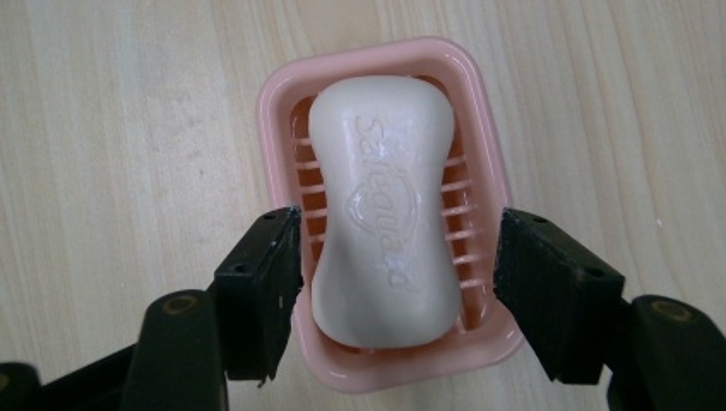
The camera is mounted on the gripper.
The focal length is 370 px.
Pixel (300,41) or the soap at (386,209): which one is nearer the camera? the soap at (386,209)
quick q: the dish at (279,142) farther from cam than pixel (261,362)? yep
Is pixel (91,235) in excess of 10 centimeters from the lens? yep
